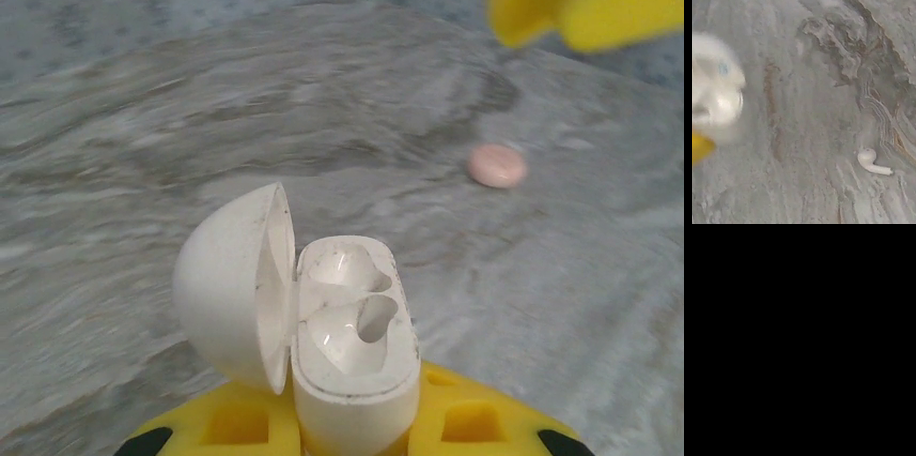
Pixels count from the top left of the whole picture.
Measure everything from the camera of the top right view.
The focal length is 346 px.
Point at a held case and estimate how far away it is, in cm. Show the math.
Location: (695, 86)
Endpoints: (694, 127), (696, 32)
Apparent size = sqrt((696 - 694)^2 + (127 - 32)^2) = 95 px
Actual size ≈ 4.3 cm
Depth = focal length * actual size / apparent size = 346 * 4.3 / 95 = 15.7 cm
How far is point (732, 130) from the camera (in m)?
0.162
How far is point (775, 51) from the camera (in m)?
0.374
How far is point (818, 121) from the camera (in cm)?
32.5
